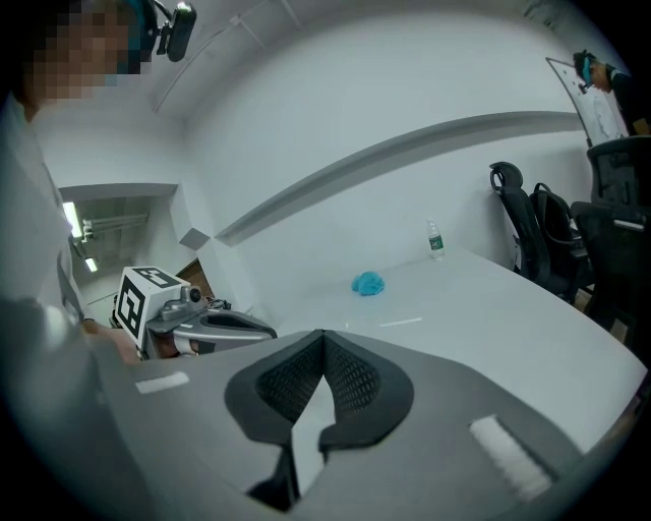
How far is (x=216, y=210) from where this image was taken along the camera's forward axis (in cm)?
121.8

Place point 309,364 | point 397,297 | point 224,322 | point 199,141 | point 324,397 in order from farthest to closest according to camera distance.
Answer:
point 199,141
point 397,297
point 324,397
point 224,322
point 309,364

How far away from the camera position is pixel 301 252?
3.945ft

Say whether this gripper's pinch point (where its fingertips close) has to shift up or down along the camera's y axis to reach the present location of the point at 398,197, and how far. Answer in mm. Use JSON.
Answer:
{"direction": "up", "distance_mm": 449}

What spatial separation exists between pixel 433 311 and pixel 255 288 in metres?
1.462

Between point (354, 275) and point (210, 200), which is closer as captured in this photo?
point (354, 275)

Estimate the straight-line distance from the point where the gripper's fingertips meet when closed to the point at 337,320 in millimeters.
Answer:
529

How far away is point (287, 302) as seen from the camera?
135.1cm

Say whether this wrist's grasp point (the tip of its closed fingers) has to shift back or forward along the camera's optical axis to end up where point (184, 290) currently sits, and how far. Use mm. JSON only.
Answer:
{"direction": "forward", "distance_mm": 43}

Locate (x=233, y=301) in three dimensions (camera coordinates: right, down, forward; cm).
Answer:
(-92.9, 44.3, 138.5)

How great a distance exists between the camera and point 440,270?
0.604 meters

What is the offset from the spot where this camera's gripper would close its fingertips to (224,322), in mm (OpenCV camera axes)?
(-123, 29, 61)

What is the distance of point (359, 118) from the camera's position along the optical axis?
74.8 cm

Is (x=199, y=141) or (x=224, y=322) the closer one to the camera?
(x=224, y=322)

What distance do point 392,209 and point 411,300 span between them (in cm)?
66.8

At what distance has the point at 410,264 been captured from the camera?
0.835 m

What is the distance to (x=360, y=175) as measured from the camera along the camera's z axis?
0.962 metres

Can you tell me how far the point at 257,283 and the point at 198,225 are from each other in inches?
31.58

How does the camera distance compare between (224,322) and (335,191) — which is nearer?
(224,322)

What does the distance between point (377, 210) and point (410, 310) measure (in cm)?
72.4

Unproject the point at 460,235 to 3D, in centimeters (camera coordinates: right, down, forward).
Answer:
(92.1, -15.2, 85.3)

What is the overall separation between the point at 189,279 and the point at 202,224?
4.142ft

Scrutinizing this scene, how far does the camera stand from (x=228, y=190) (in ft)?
3.709

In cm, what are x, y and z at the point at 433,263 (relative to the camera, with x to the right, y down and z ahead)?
(56.1, 2.8, 70.4)

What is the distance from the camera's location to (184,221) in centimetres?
116.2

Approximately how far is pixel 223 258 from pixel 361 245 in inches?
51.32

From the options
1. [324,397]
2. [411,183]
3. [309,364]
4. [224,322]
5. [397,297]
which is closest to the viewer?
[309,364]
